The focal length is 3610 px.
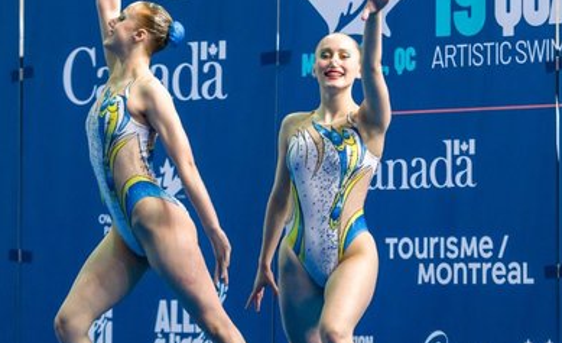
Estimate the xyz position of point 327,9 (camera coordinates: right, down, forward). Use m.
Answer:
(0.22, -0.77, 17.27)

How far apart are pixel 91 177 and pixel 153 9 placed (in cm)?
373

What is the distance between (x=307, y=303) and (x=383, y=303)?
2.74 meters

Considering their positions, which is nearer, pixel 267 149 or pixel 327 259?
pixel 327 259

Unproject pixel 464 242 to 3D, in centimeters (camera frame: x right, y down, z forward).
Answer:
(84, 32, 1655)

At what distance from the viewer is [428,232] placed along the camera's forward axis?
16.7 metres

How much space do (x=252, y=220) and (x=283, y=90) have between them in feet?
2.15

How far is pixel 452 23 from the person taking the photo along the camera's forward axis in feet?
54.8

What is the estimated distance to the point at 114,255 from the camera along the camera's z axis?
1458 centimetres

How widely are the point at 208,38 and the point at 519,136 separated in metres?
2.18

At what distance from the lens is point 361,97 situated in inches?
676

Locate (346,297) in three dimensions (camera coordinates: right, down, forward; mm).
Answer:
(242, 469, 13450)

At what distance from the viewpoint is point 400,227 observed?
16870mm

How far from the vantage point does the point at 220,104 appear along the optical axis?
17779 mm

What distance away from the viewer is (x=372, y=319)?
16992mm

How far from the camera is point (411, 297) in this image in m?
16.8

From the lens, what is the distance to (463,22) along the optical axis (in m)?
16.7

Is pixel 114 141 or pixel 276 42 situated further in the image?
pixel 276 42

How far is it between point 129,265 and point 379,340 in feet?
8.57

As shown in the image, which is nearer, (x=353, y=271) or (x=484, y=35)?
(x=353, y=271)

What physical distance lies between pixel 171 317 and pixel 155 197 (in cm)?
380
